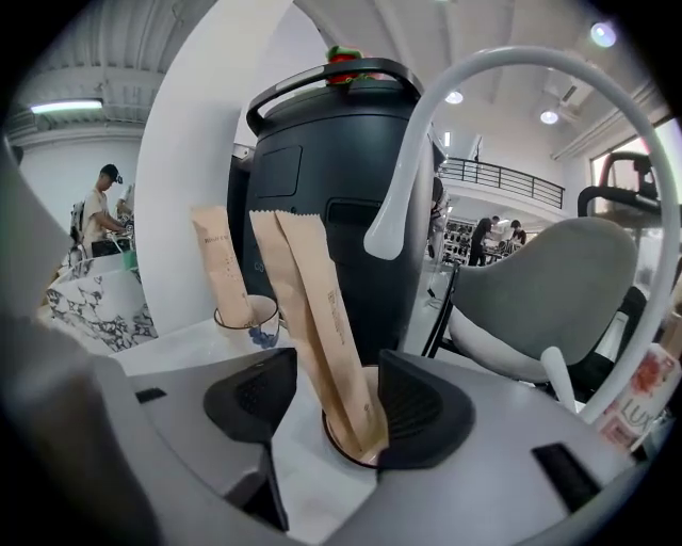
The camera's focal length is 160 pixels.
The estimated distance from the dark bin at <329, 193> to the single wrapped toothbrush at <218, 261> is twenty-four centimetres.
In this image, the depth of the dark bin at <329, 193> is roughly thirty-one centimetres.
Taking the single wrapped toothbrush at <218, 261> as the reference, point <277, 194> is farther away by nineteen centimetres.
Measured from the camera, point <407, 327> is thirty-nine centimetres away.
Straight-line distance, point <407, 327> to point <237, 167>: ninety-four centimetres.
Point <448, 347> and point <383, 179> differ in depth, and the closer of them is point <383, 179>.
